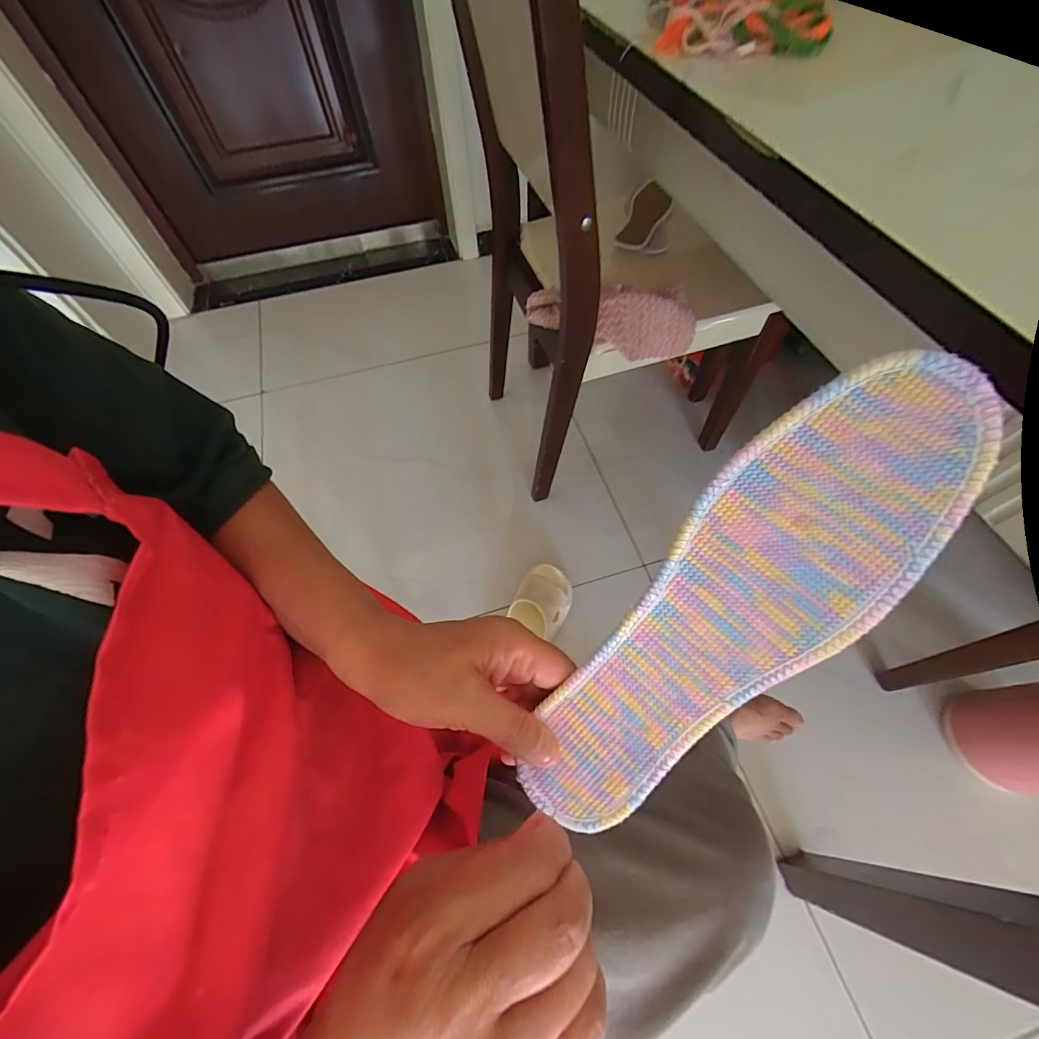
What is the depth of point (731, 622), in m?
0.185
